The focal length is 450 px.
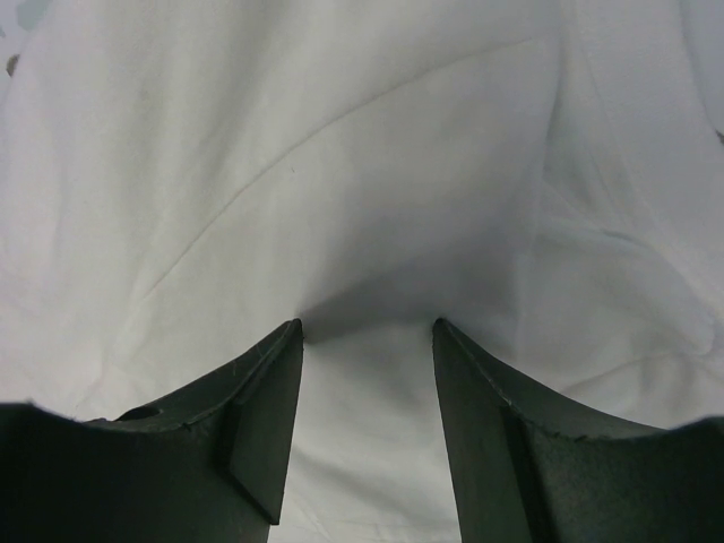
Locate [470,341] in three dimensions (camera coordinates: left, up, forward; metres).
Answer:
(-0.027, -0.017, 0.123)

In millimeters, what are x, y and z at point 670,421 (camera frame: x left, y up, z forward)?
(-100, -48, 147)

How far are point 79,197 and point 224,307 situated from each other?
0.223ft

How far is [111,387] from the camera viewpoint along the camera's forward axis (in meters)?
0.194

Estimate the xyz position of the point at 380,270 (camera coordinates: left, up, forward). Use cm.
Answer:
(-0.3, 0.3, 15.0)

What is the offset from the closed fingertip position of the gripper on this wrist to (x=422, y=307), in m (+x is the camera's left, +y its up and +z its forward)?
(-0.019, 0.008, 0.003)

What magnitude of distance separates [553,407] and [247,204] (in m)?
0.116

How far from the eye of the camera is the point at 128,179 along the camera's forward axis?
0.158 m

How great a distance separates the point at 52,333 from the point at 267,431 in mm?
154

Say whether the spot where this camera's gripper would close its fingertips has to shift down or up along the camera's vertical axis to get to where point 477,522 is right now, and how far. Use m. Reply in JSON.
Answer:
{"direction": "down", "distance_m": 0.032}

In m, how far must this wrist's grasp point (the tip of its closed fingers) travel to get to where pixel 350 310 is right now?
0.012

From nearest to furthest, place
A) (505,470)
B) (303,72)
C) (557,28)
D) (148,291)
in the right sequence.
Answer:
(505,470) → (557,28) → (303,72) → (148,291)

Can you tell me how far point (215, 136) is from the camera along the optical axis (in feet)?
0.483

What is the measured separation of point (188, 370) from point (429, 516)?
0.109m

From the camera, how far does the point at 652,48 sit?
0.106m

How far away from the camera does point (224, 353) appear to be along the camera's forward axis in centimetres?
17.0

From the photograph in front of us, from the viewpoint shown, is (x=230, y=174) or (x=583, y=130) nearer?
(x=583, y=130)

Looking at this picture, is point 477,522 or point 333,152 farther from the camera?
point 333,152

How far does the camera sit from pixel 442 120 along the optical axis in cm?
13.3

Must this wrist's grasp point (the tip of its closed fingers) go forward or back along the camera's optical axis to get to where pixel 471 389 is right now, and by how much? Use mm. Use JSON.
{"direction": "back", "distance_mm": 53}

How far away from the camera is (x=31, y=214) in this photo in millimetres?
172

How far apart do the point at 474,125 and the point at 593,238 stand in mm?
51

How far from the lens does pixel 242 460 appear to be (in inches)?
3.19

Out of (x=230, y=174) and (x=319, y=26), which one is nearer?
(x=319, y=26)

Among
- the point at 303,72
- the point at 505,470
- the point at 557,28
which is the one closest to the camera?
the point at 505,470

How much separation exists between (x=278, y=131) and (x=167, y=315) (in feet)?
0.275

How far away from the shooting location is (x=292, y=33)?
0.130 meters
